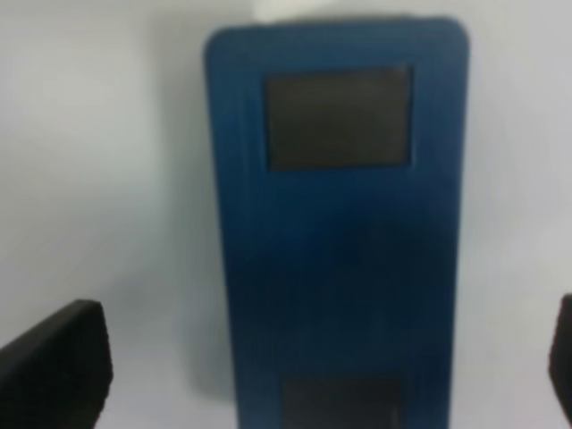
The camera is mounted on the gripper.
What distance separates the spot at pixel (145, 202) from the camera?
about 145 millimeters
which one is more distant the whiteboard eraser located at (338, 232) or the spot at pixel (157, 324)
the spot at pixel (157, 324)
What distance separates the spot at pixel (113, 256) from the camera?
about 149 millimeters
